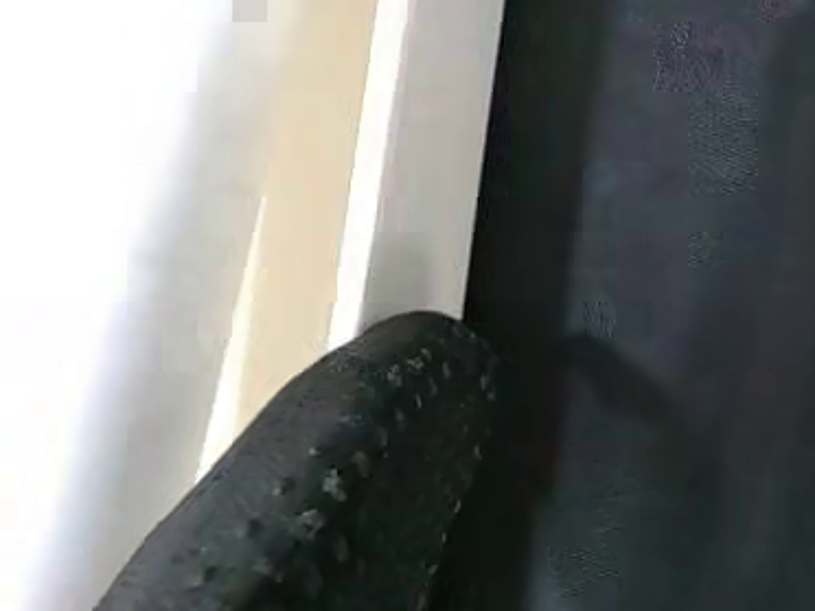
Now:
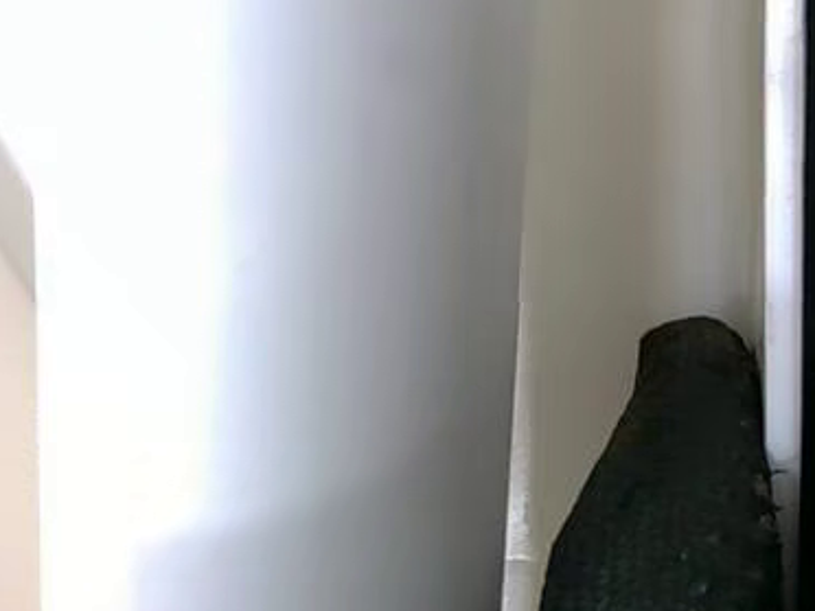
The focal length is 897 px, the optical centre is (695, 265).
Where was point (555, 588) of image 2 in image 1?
on the gripper
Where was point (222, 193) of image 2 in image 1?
out of view
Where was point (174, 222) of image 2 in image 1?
out of view
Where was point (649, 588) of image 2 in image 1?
on the gripper
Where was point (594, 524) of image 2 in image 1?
on the gripper
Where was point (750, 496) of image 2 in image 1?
on the gripper
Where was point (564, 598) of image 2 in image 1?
on the gripper
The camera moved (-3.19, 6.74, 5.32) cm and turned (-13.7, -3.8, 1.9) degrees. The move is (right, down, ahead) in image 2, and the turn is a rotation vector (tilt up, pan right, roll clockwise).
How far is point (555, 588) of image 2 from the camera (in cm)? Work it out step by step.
Same point in image 1: it moves with the camera, so can't triangulate
Estimated depth ≈ 6.0 cm
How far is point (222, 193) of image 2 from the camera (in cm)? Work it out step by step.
Same point in image 1: out of view, so can't triangulate
Estimated depth ≈ 6.0 cm
